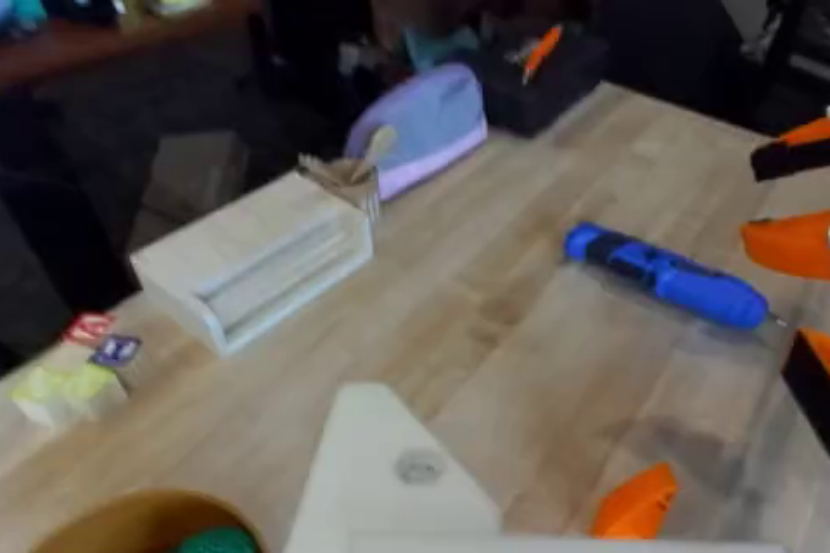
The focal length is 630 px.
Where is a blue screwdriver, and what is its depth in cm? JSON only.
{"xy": [685, 284], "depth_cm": 60.1}
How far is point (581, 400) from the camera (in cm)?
54.1
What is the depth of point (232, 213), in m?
0.610
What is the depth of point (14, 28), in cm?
120.4
